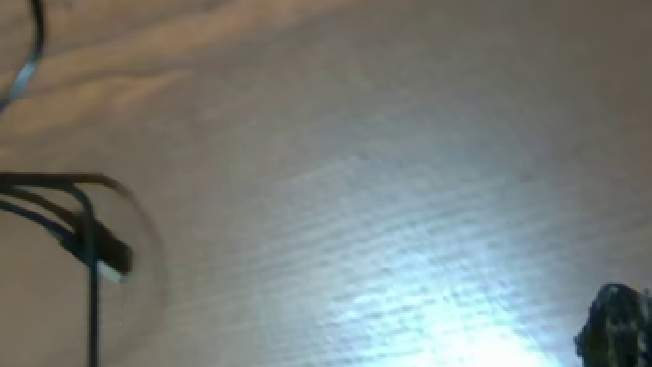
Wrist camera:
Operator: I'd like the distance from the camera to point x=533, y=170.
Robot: I'd say 0.236 m.
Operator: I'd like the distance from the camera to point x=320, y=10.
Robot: I'd say 0.236 m.
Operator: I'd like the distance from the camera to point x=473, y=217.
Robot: I'd say 0.246 m.
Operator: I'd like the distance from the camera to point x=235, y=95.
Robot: I'd say 0.253 m.
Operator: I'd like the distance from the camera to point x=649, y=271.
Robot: I'd say 0.237 m.
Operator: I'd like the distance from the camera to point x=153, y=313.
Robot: I'd say 0.292 m.
